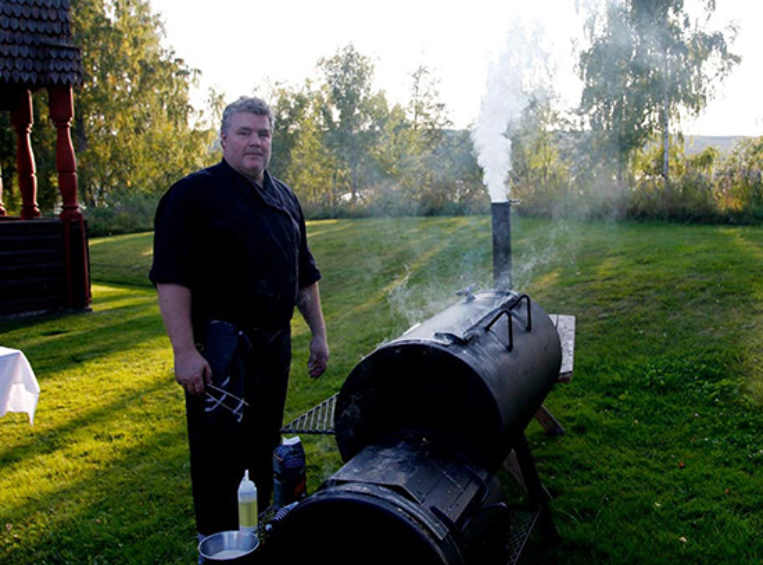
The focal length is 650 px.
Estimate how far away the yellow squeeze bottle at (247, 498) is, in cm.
252.0
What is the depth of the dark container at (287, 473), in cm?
295.7
